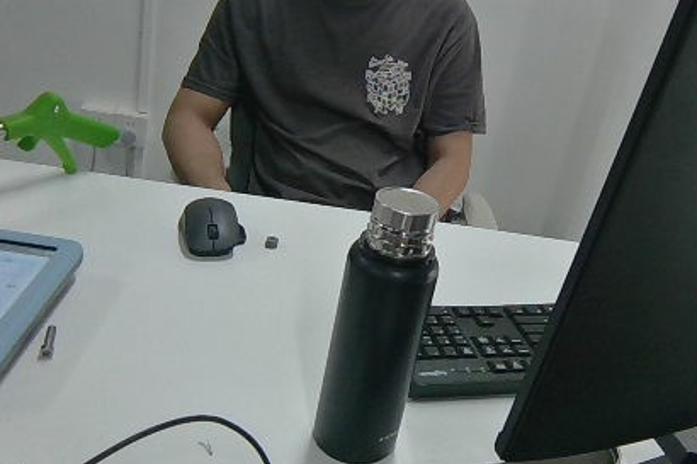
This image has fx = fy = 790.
The seated person @ (344, 58) remains still. In the picture, must the black bottle @ (373, 330) travel down or up to get to it?
Options: up | down
up
With an aperture of 1 in, is the gripper wide enough for the black bottle @ (373, 330)?
Options: Yes | No
No
Looking at the black bottle @ (373, 330), would the seated person @ (344, 58) have to come closer to the camera or go farther from it to end up there?
Options: farther | closer
closer
